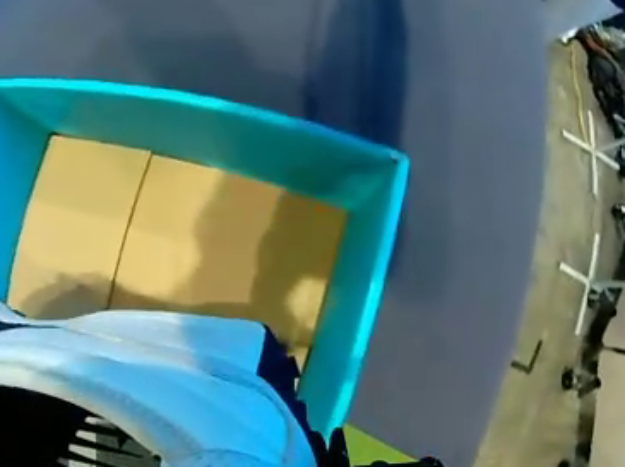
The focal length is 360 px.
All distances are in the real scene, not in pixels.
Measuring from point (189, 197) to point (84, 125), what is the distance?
0.13 metres

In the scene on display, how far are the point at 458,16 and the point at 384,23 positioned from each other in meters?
0.12

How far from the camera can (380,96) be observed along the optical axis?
0.39 metres

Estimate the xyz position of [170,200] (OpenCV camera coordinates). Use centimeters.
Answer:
(-14.0, -3.5, 34.1)

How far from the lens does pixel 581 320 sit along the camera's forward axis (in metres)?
1.24

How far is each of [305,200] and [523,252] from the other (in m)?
0.27

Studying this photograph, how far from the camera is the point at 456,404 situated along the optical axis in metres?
0.35

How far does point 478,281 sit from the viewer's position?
0.38 metres

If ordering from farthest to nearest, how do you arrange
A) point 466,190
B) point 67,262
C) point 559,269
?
point 559,269, point 466,190, point 67,262

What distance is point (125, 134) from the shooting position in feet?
0.99

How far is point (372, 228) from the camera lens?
25.0 cm

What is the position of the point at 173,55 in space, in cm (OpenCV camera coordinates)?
(-16.0, -21.5, 36.9)

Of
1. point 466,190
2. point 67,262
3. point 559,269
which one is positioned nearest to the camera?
point 67,262

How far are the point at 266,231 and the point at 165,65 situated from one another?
0.23 m

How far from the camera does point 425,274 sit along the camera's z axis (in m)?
0.37

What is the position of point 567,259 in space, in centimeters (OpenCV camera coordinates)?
(107.4, 6.6, 125.3)

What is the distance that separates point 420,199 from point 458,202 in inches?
1.86

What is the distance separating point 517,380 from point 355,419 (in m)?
1.18

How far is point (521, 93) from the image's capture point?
0.42 m

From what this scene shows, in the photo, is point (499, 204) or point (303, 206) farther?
point (499, 204)

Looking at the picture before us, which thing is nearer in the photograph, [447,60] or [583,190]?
[447,60]

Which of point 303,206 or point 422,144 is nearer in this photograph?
point 303,206

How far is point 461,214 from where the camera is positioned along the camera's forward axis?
0.38 metres
